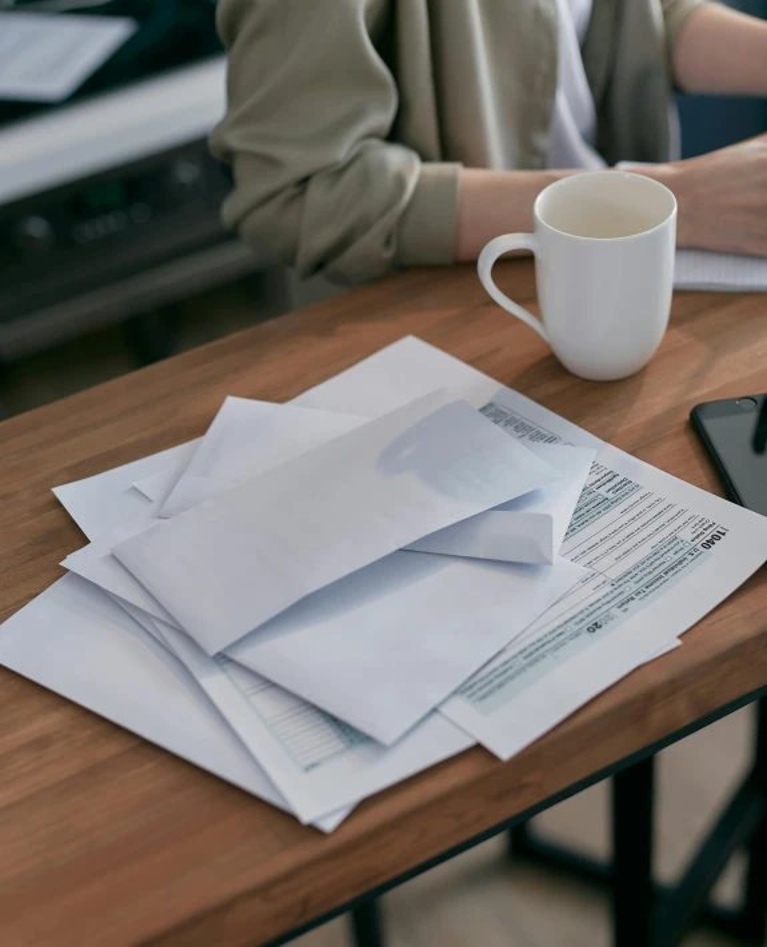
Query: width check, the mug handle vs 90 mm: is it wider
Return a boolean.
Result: False
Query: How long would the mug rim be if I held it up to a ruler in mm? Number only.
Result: 86
